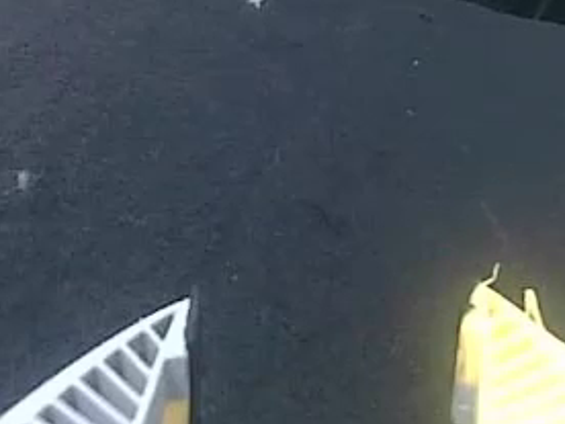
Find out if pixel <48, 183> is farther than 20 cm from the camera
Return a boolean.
true
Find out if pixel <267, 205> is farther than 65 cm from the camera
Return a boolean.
false
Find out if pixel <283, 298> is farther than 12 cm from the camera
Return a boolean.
true
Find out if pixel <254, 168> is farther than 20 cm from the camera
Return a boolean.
true
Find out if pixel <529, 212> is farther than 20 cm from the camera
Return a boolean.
true
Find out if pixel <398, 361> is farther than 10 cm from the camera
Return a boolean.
true
